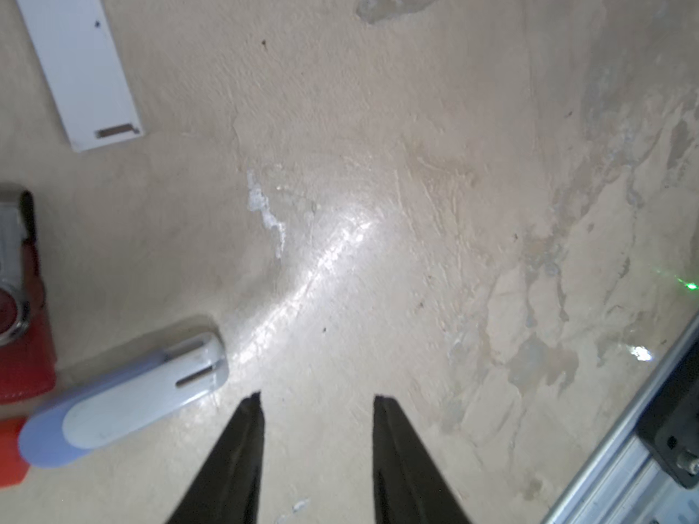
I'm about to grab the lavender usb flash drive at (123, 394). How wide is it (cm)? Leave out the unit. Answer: 1.9
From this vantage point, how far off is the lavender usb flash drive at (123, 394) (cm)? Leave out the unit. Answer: 11.0
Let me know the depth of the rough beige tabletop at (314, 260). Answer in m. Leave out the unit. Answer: 0.129
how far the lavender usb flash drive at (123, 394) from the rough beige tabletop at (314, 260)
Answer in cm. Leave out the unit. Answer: 7.0
